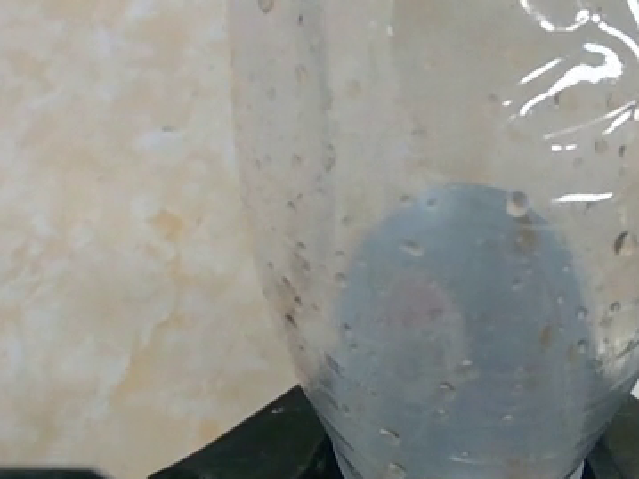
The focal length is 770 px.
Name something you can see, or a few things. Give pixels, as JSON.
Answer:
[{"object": "clear bottle", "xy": [481, 171]}]

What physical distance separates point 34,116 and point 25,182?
0.132 feet

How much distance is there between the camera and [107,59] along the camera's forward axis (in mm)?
472

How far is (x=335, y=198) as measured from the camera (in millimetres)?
83

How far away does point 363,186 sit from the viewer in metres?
0.081

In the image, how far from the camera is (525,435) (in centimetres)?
7.7

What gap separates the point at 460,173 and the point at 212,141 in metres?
0.376

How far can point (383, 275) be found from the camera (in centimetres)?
8.1

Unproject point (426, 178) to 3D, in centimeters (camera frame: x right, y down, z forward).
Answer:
(1.1, -0.6, 8.0)

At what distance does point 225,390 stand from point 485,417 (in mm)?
329

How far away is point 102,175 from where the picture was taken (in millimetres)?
446

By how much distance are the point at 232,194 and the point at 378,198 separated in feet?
1.169

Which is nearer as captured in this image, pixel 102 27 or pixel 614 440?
pixel 614 440

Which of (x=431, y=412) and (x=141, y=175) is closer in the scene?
(x=431, y=412)

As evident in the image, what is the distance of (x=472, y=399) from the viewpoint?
0.078 m

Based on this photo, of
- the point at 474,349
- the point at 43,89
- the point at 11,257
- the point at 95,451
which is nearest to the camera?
the point at 474,349

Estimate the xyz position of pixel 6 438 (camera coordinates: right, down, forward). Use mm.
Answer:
(-147, 96, 401)

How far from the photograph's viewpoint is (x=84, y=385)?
0.406 m
